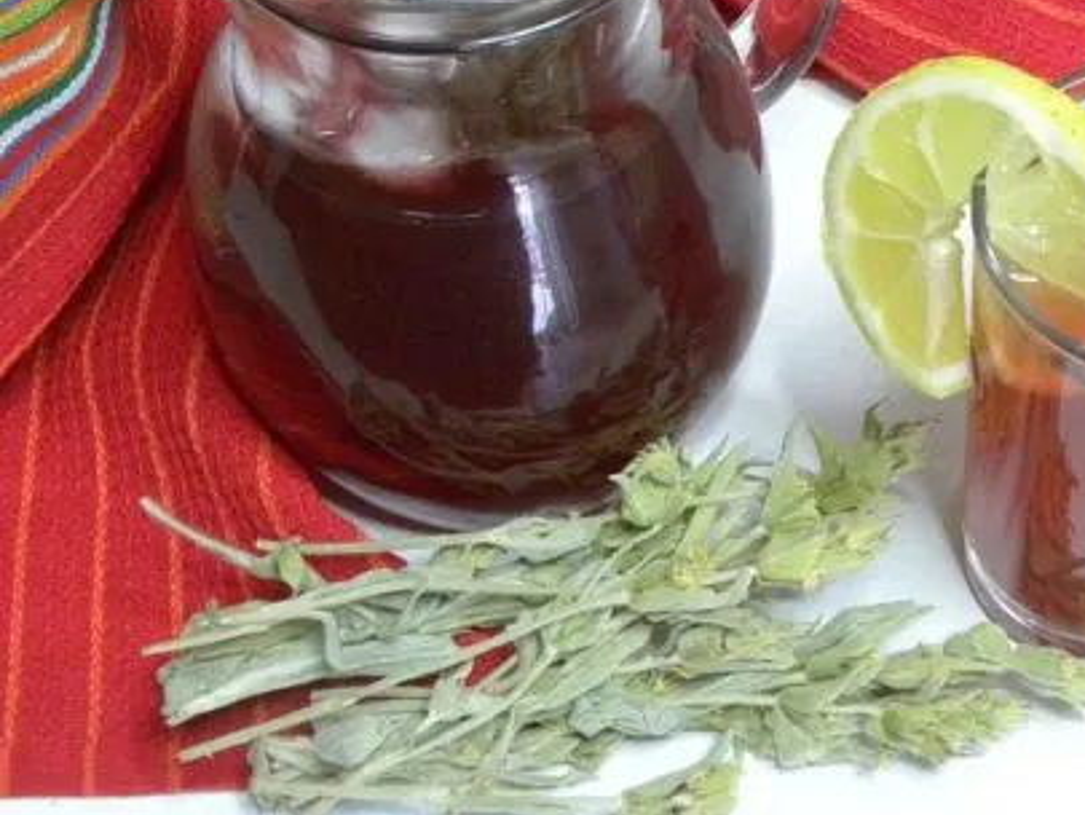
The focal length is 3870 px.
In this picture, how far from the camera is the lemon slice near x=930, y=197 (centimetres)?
78.5 centimetres
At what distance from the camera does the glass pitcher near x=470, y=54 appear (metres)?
0.733 metres
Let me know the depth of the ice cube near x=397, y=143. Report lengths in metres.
0.758 metres
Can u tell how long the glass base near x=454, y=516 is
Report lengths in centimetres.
8.2 centimetres
